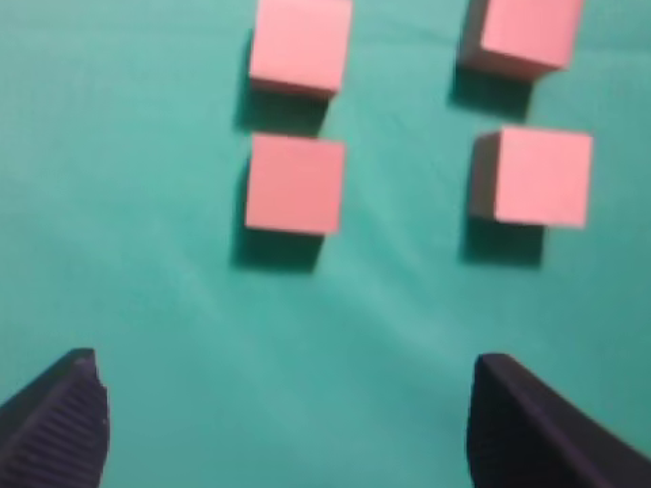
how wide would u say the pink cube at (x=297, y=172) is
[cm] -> 3.0
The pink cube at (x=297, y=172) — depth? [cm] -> 21.8
